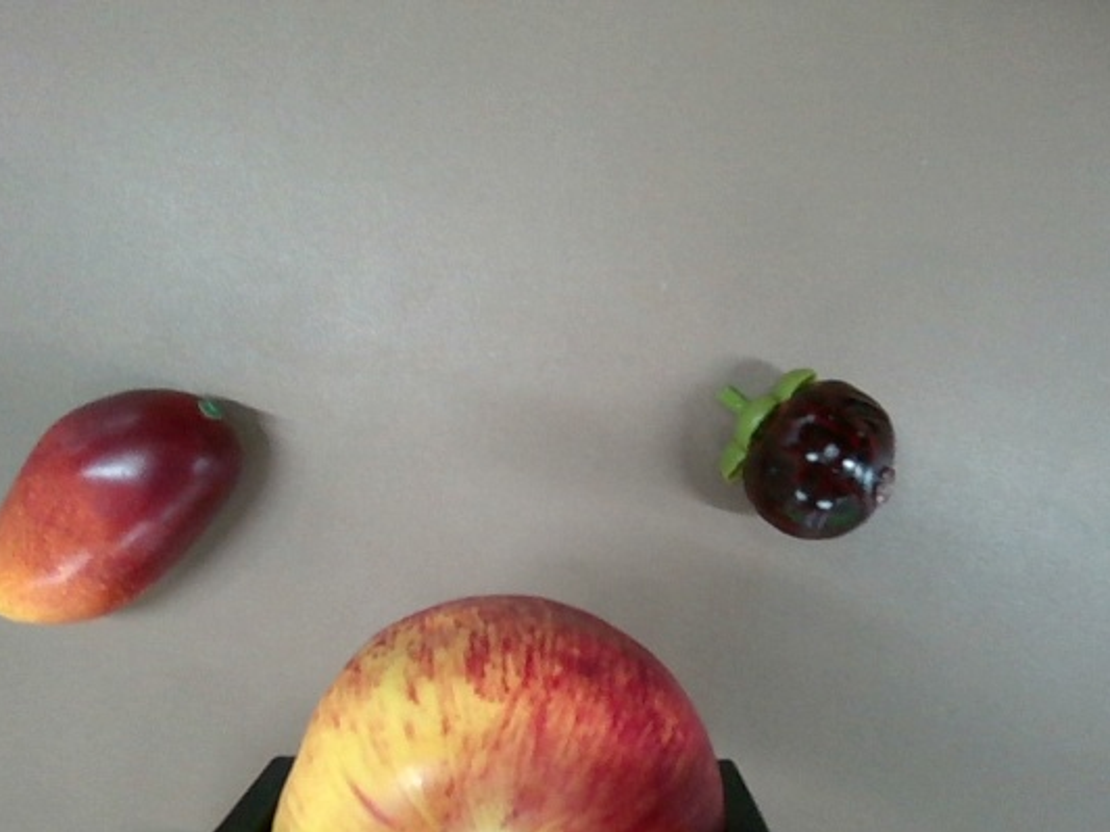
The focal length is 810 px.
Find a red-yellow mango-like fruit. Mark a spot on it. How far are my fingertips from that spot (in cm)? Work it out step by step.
Where the fingertips would meet: at (502, 814), depth ≈ 16.4 cm
Red-yellow mango-like fruit: at (99, 507), depth ≈ 29.3 cm
Forward = object depth − fingertip depth = 29.3 − 16.4 = 12.9 cm
Right of the fingertips ≈ -15.5 cm
Down from the fingertips ≈ -6.3 cm
Straight-line distance = √(forward² + right² + down²) = √(12.9² + (-15.5)² + (-6.3)²) = 21.1 cm
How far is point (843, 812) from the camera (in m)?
0.373
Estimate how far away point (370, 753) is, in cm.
11.1
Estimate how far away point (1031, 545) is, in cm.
35.4
